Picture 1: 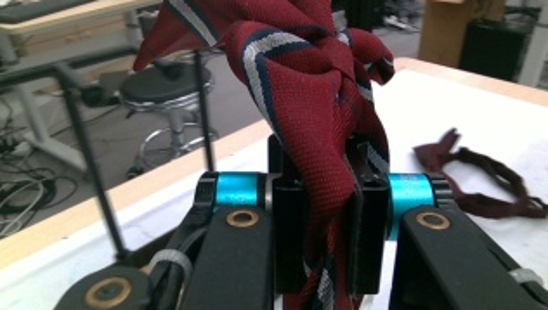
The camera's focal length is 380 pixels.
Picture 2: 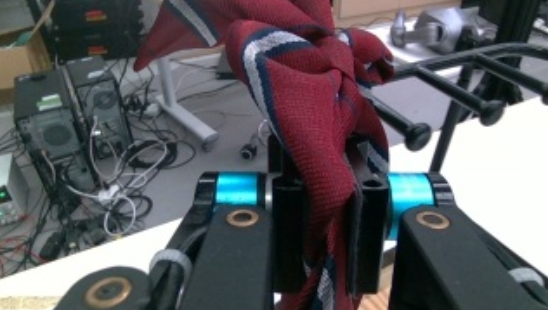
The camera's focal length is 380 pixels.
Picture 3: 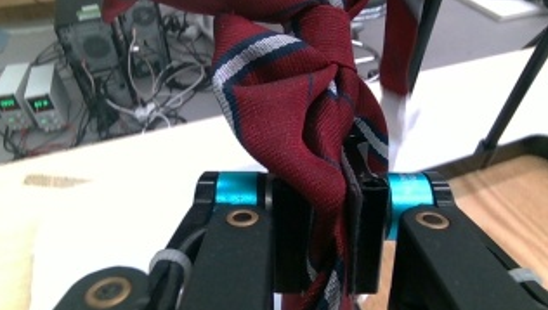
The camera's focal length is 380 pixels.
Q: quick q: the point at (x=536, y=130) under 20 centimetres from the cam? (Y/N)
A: N
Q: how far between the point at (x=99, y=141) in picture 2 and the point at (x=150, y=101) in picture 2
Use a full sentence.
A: The real-world distance between the point at (x=99, y=141) in picture 2 and the point at (x=150, y=101) in picture 2 is approximately 47.0 centimetres.
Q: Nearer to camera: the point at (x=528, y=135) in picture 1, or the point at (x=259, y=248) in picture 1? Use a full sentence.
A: Of the point at (x=528, y=135) in picture 1 and the point at (x=259, y=248) in picture 1, the camera is closer to the point at (x=259, y=248) in picture 1.
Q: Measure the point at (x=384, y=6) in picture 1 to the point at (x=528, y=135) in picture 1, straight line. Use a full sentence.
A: distance from the point at (x=384, y=6) in picture 1 to the point at (x=528, y=135) in picture 1 is roughly 312.9 centimetres
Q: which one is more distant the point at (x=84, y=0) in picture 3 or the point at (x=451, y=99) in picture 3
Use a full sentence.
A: Seen from the camera, of the point at (x=84, y=0) in picture 3 and the point at (x=451, y=99) in picture 3 the further one is the point at (x=84, y=0) in picture 3.
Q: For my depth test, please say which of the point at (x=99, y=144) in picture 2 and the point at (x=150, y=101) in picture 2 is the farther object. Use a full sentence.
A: Comparing how far the point at (x=99, y=144) in picture 2 and the point at (x=150, y=101) in picture 2 are from the camera, the farther is the point at (x=150, y=101) in picture 2.
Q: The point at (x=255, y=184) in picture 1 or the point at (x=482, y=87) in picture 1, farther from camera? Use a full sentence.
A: When the point at (x=255, y=184) in picture 1 and the point at (x=482, y=87) in picture 1 are compared by camera distance, the farther is the point at (x=482, y=87) in picture 1.
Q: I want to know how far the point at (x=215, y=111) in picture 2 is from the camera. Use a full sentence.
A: The distance from the camera to the point at (x=215, y=111) in picture 2 comes out to 188.8 centimetres.
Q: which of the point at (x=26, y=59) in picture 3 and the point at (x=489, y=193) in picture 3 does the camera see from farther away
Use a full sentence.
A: Out of the point at (x=26, y=59) in picture 3 and the point at (x=489, y=193) in picture 3, the one further from the camera is the point at (x=26, y=59) in picture 3.
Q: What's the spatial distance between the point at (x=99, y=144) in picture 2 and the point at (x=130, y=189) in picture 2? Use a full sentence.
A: From the point at (x=99, y=144) in picture 2 to the point at (x=130, y=189) in picture 2 it is 25.6 centimetres.
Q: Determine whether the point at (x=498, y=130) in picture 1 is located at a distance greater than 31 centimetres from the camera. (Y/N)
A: Y
